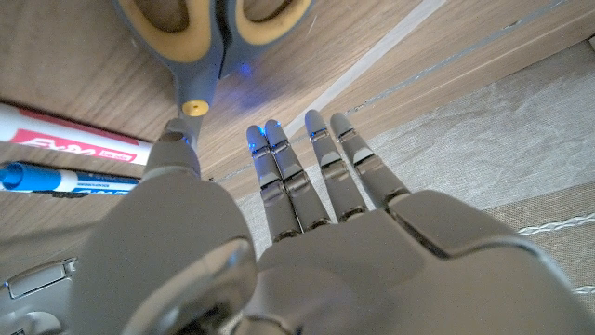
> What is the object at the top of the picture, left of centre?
A pair of scissors
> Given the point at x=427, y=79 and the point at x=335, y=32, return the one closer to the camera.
point at x=335, y=32
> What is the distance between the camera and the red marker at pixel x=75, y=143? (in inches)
5.0
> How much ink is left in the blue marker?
The photo can't show how much ink is left in it.
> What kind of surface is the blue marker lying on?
A wood-grain surface
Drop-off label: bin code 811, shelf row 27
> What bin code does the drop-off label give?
811
